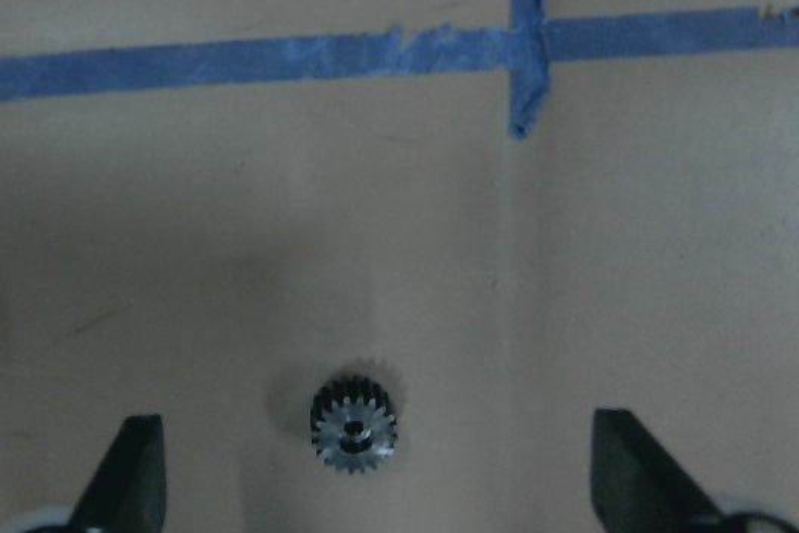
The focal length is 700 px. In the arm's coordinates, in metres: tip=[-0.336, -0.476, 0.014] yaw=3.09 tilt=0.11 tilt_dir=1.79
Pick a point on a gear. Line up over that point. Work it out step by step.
Gear: pixel (353, 418)
Spot straight below the gripper: (366, 391)
Error right in the image ≈ -0.003 m
Error up in the image ≈ -0.006 m
Image right, in the arm's axes = (cos(yaw), sin(yaw)) = (cos(3.09), sin(3.09)) = (-0.999, 0.052)
Image up, in the arm's axes = (-sin(yaw), cos(yaw)) = (-0.052, -0.999)
Move = error right × image right + error up × image up = -0.003 × (-0.999, 0.052) + (-0.006) × (-0.052, -0.999) = (0.003, 0.006) m
New position = tip + move = (-0.336, -0.476) + (0.003, 0.006) = (-0.333, -0.470) m
Distance to move = √(0.003² + 0.006²) = 0.007 m
Already lined up (within 0.02 m)? 0.007 < 0.02, so yes
